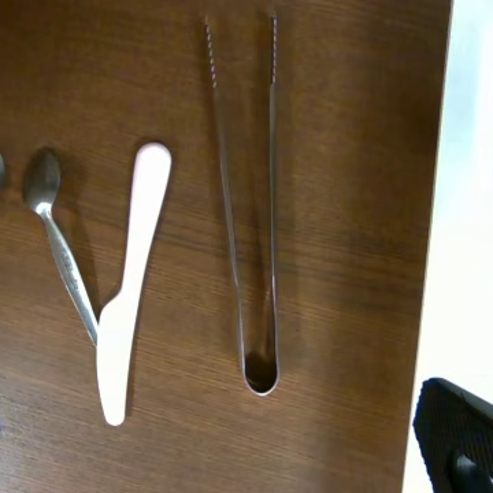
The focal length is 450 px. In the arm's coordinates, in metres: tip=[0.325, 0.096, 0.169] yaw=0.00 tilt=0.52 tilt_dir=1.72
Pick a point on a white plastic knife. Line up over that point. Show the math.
White plastic knife: at (118, 315)
Going straight down, the gripper lands at: (232, 319)
Offset right in the image ≈ -0.070 m
Offset up in the image ≈ 0.001 m
Image right, in the arm's axes = (cos(yaw), sin(yaw)) = (cos(0.00), sin(0.00)) = (1.000, 0.000)
Image up, in the arm's axes = (-sin(yaw), cos(yaw)) = (0.000, 1.000)
Move = offset right × image right + offset up × image up = -0.070 × (1.000, 0.000) + 0.001 × (0.000, 1.000) = (-0.070, 0.001) m
Goal = tip + move = (0.325, 0.096) + (-0.070, 0.001) = (0.255, 0.097) m
Distance to move = √((-0.070)² + 0.001²) = 0.070 m
Already lined up (within 0.02 m)? 0.070 ≥ 0.02, so no
